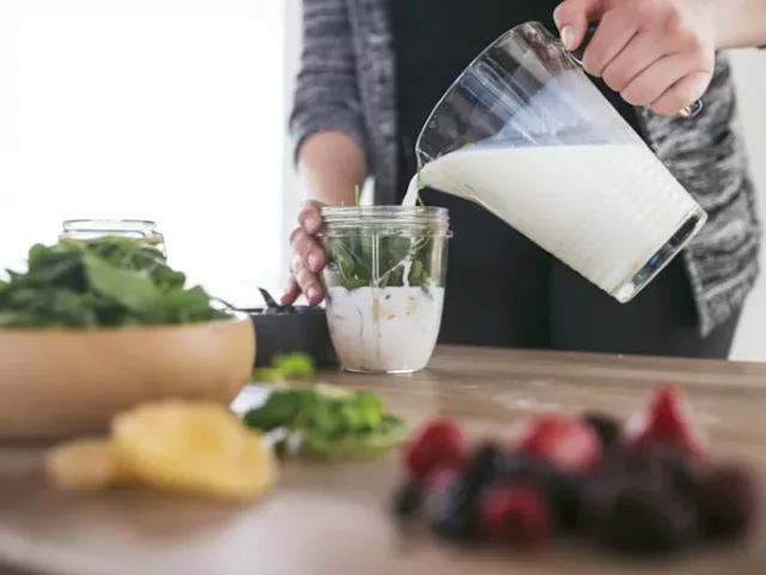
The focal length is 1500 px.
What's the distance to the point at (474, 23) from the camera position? 1.443 metres
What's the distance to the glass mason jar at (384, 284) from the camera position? 1.071 metres
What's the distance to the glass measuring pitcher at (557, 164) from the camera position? 1.036 metres
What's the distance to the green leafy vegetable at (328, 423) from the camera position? 0.733 metres
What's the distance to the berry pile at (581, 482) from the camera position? 0.585 metres
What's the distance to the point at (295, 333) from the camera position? 1.104 metres
